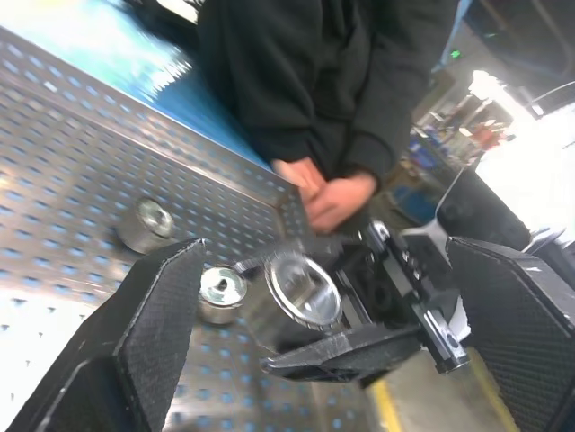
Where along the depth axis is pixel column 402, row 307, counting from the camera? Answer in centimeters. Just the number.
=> 16.6
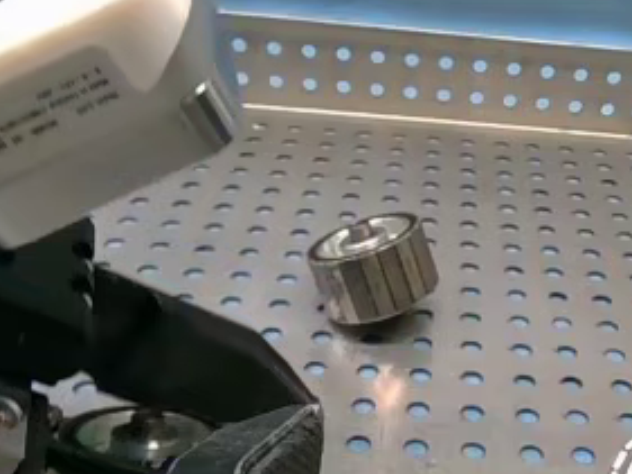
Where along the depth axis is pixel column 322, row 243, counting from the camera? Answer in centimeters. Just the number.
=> 27.5
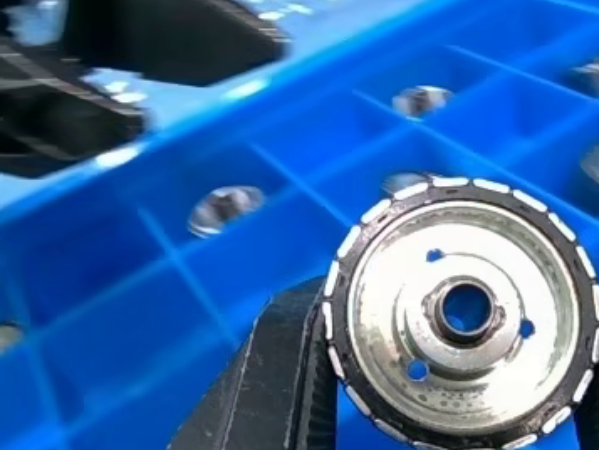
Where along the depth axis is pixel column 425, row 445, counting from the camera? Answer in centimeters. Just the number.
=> 7.9
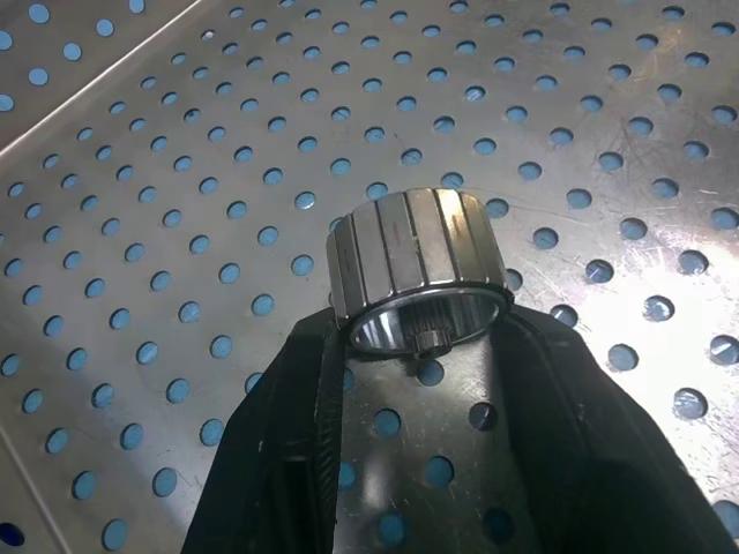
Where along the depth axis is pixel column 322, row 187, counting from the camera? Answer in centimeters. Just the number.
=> 13.3
